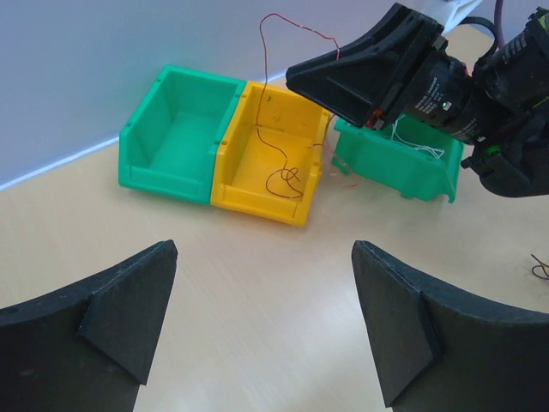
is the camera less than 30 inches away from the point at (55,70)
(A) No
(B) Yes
B
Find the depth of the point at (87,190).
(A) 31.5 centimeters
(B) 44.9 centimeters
B
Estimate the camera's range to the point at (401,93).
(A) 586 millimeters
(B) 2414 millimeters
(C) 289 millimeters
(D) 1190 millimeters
C
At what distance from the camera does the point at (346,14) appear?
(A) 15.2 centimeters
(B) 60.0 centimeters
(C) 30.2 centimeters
B
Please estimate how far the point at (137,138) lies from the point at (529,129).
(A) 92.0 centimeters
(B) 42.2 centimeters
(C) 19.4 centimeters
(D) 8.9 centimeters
B
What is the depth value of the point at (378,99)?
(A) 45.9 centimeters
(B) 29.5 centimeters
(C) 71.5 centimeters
B
